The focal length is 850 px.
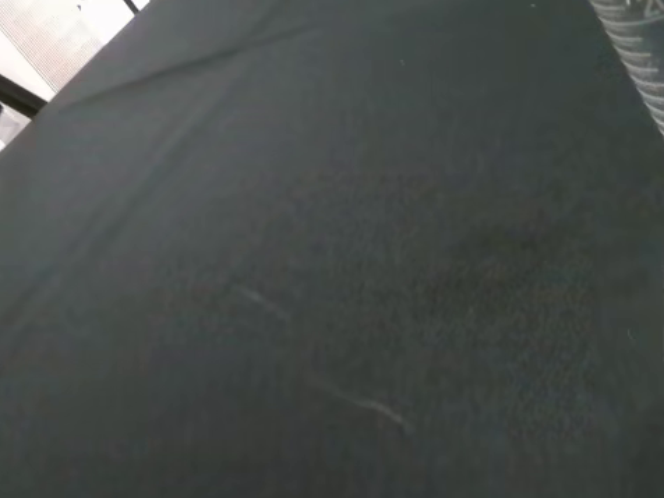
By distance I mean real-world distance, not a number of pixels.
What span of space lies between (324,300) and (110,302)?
0.127 m

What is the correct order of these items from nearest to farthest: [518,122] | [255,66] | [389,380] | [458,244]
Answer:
[389,380], [458,244], [518,122], [255,66]

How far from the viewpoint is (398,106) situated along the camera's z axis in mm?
374

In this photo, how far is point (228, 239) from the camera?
36.6 centimetres

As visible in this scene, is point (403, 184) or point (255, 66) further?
point (255, 66)

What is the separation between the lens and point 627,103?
28.9 centimetres

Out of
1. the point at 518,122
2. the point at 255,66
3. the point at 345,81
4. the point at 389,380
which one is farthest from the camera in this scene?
the point at 255,66

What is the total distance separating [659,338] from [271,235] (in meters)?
0.176

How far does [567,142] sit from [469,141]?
4.3 cm

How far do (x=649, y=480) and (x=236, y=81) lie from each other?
1.225 ft

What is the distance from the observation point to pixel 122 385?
32.5 cm

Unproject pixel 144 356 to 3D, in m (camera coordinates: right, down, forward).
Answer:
(-0.073, 0.042, 0.332)

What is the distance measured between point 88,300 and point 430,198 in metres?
0.175

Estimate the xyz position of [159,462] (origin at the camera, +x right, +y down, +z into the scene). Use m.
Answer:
(-0.056, 0.069, 0.279)

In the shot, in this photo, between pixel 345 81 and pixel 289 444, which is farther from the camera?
pixel 345 81

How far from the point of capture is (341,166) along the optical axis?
0.361 meters

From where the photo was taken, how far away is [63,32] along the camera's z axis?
111.53 inches

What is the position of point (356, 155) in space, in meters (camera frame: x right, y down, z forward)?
(0.010, -0.040, 0.361)

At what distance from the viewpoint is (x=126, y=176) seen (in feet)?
1.587

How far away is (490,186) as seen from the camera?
0.966ft

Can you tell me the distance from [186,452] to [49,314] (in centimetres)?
15.9

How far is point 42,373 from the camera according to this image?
0.365 metres

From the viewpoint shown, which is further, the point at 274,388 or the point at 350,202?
the point at 350,202
